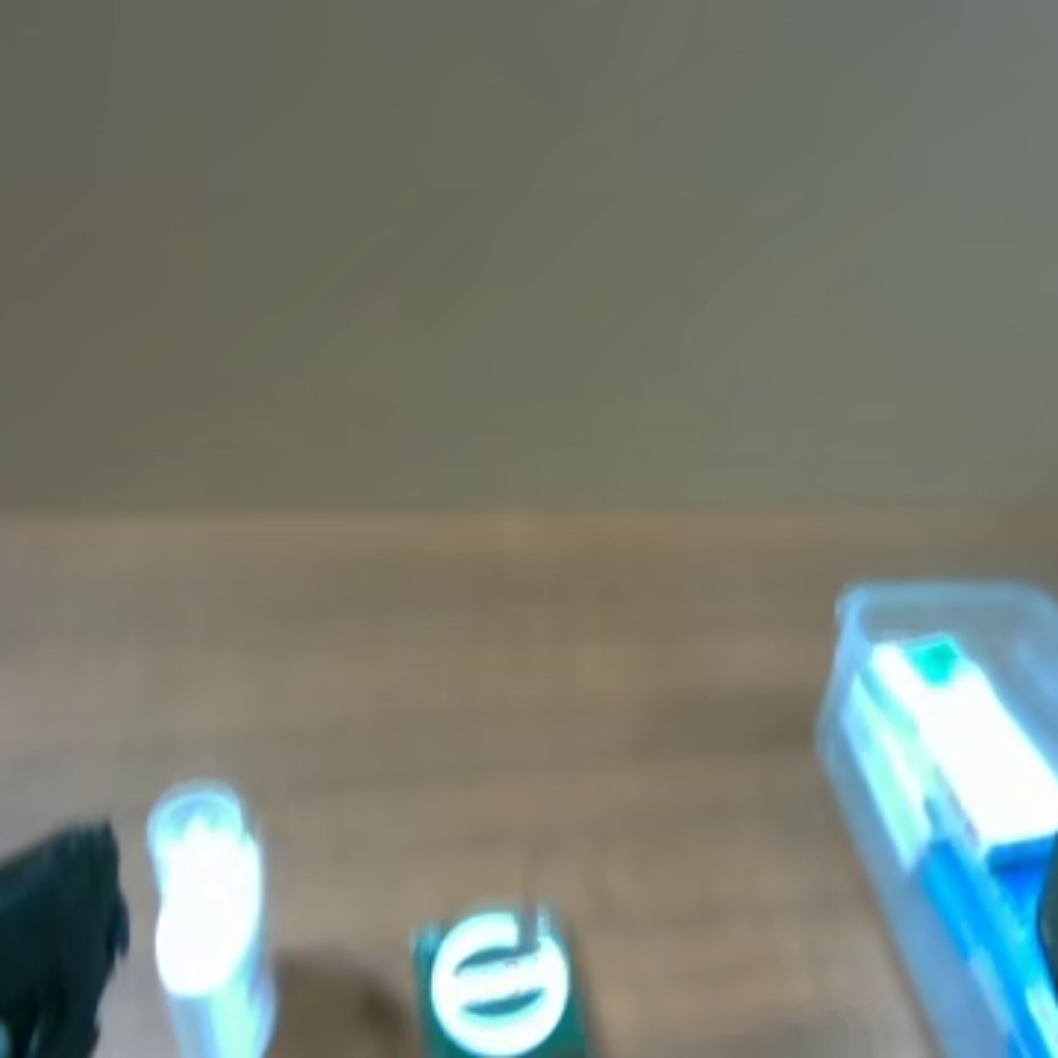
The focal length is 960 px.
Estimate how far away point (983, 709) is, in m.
0.466
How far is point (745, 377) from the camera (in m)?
0.597
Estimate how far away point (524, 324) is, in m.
0.551
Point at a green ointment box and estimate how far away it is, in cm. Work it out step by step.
Pixel: (498, 971)
Edge pixels: (420, 1001), (580, 975)
Size in pixels = √((580 - 420)² + (1001 - 975)²) = 162 px
Actual size ≈ 6.5 cm
Depth = focal length × actual size / size in pixels = 960 × 6.5 / 162 = 38.5 cm
